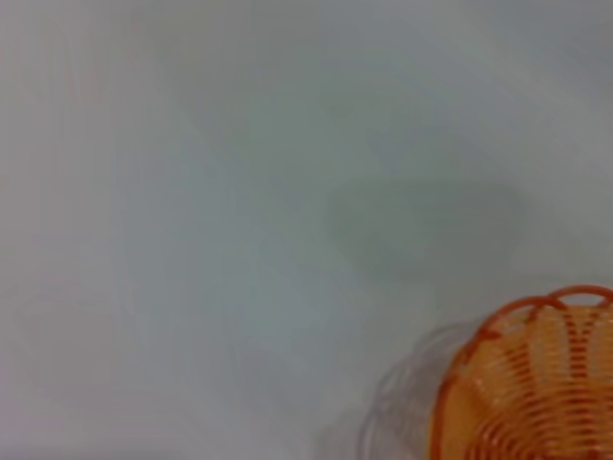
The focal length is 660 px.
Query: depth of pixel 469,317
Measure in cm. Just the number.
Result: 32.0
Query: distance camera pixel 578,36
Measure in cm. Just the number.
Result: 44.7
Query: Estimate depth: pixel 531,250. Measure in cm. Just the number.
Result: 34.8
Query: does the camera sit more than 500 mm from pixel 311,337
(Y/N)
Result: N
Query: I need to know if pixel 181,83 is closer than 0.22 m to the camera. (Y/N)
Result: N
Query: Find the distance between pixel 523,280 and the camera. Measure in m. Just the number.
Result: 0.337
